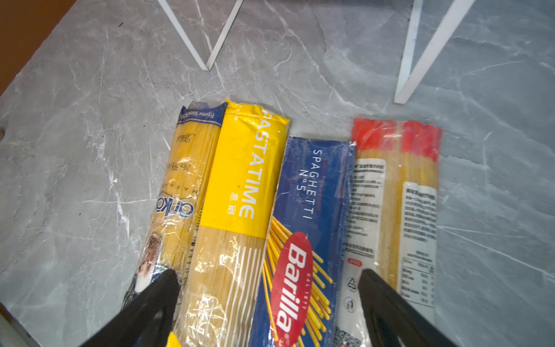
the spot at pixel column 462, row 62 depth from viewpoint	0.24 meters
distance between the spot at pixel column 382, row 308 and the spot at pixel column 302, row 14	0.37 meters
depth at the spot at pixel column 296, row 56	0.29 meters
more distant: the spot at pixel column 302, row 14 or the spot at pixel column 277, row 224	the spot at pixel column 302, row 14
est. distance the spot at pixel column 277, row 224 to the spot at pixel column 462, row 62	0.29 meters
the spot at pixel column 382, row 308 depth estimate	0.08 meters
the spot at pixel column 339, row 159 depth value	0.20 meters
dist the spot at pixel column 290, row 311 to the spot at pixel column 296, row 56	0.30 meters
